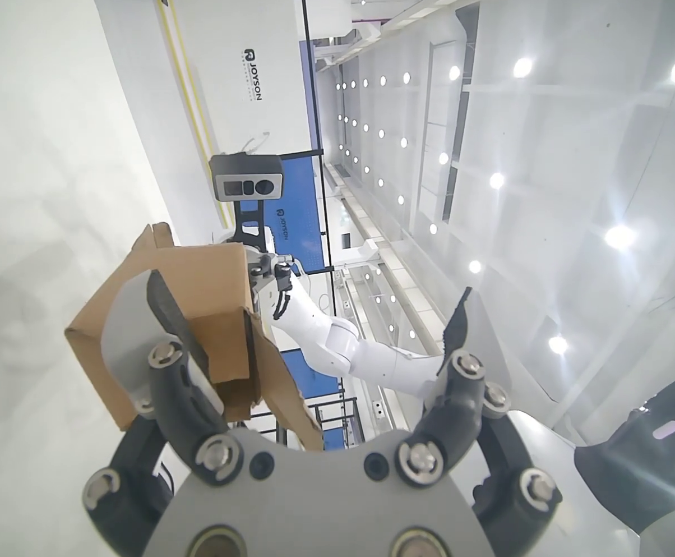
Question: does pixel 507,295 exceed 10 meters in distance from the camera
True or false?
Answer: false

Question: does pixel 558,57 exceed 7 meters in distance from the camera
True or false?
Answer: false

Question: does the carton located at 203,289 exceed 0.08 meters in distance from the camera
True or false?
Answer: true

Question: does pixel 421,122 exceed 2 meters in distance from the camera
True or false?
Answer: true

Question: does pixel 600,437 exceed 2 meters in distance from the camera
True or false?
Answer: true

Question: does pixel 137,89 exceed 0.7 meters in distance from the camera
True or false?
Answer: true

